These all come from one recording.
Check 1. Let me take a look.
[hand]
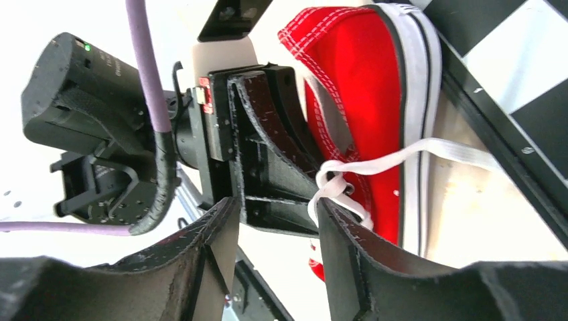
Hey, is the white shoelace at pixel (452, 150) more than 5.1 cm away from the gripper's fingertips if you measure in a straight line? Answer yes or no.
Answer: yes
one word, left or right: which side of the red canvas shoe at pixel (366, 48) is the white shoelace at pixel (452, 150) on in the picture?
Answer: right
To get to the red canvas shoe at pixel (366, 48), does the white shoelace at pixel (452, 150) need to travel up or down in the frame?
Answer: up
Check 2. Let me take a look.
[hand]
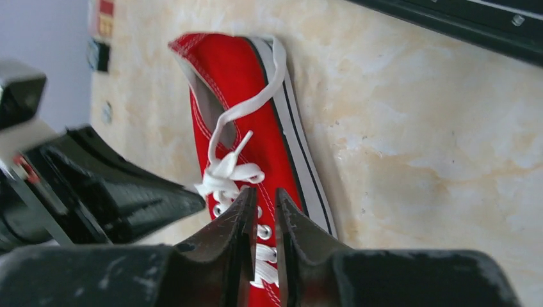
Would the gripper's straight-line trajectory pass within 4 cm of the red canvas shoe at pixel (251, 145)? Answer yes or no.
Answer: yes
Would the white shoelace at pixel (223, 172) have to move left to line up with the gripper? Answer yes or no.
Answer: no
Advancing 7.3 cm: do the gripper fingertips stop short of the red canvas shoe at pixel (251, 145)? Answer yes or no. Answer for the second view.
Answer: no
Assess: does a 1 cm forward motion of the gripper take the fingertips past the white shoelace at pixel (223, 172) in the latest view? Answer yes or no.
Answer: no
